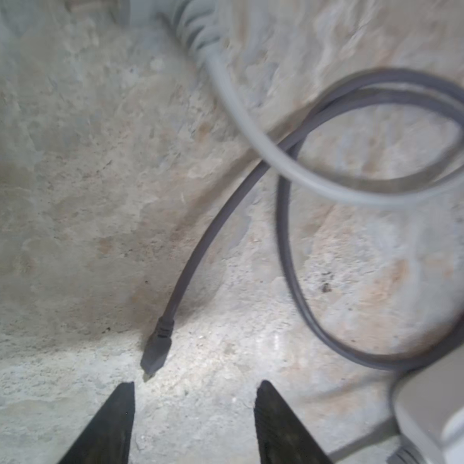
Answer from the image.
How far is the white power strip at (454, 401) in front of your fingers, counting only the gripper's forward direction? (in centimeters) Only counting the approach direction, the white power strip at (454, 401) is forward of the fingertip plane by 1.9 cm.
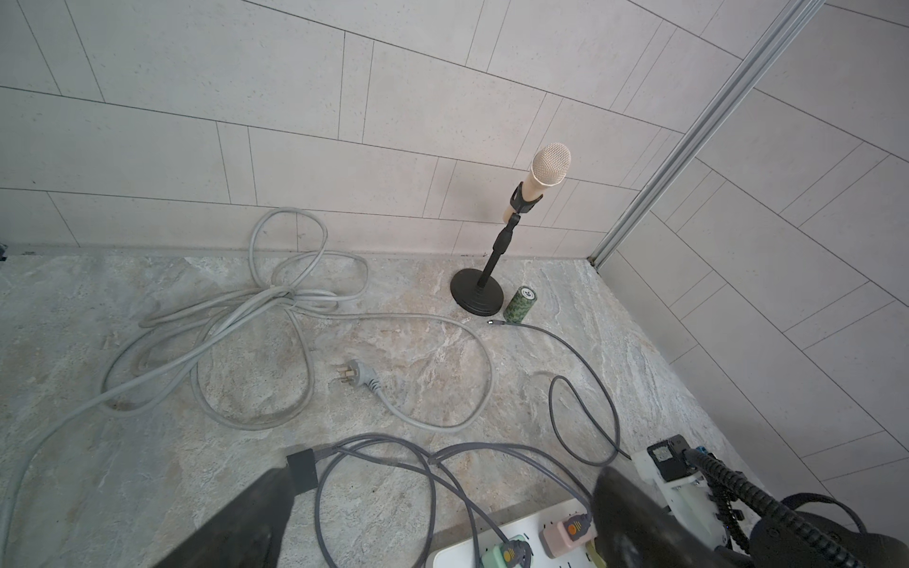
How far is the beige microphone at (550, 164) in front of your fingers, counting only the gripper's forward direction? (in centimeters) Only counting the approach direction, the beige microphone at (550, 164) is forward of the fingertip plane by 37.4 cm.
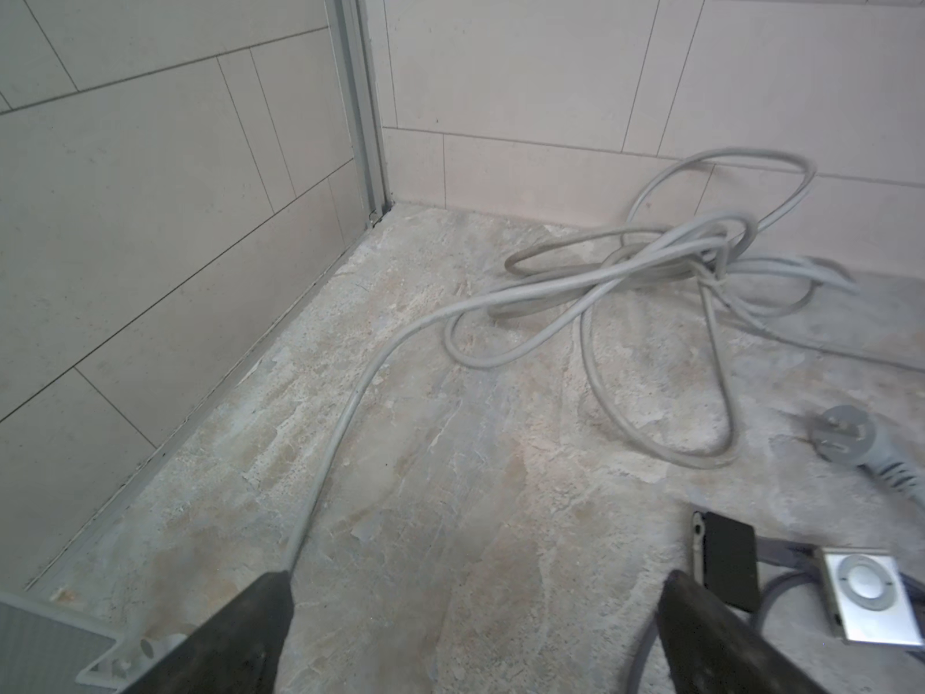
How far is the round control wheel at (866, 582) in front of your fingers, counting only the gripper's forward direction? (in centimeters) Only counting the approach direction, the round control wheel at (866, 582) is forward of the fingertip plane by 5.8 cm.
